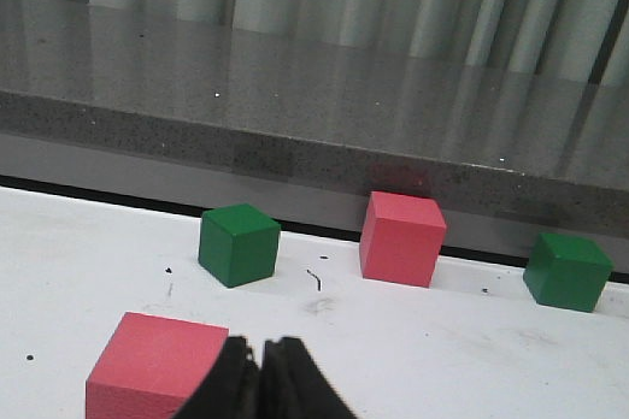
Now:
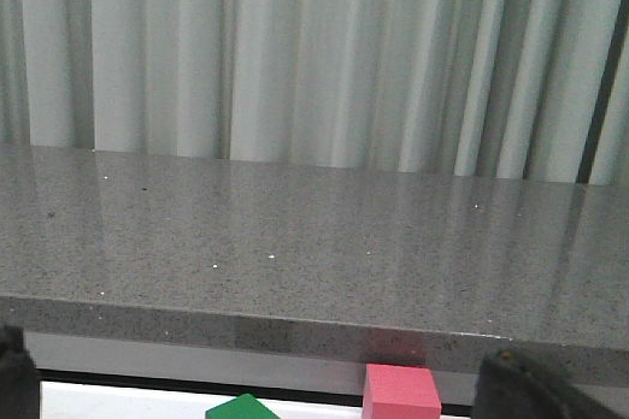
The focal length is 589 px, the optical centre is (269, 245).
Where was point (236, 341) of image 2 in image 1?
[237, 160]
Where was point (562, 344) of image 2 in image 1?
[574, 183]
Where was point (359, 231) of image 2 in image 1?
[368, 88]
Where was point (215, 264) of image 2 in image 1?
[216, 93]
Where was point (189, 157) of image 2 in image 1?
[189, 20]
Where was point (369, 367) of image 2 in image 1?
[373, 194]
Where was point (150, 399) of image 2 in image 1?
[141, 214]
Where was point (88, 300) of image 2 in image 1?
[81, 101]
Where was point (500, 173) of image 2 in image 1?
[511, 68]
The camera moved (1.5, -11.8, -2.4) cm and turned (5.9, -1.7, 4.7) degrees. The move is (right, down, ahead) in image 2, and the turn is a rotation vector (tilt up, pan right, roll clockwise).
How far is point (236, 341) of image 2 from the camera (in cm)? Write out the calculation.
In image 1: (237, 160)
Lens distortion: small
Without the rotation = (237, 160) rotated by (-5.9, 1.7, -4.7) degrees = (250, 223)
Disparity in y = 223 - 341 = -118 px
Pixels from centre = 223 - 245 = -22 px
Depth = (focal length · move down - pixels from centre · move ahead) / disparity = (589 · (-11.8) - (-22) · (-2.4)) / (-118) = (-6950.2 - 52.8) / (-118) = -7003 / (-118) = 59.3 cm
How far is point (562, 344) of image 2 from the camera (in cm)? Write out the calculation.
In image 1: (574, 183)
Lens distortion: small
Without the rotation = (574, 183) rotated by (-5.9, 1.7, -4.7) degrees = (590, 218)
Disparity in y = 218 - 344 = -126 px
Pixels from centre = 218 - 245 = -27 px
Depth = (focal length · move down - pixels from centre · move ahead) / disparity = (589 · (-11.8) - (-27) · (-2.4)) / (-126) = (-6950.2 - 64.8) / (-126) = -7015 / (-126) = 55.7 cm
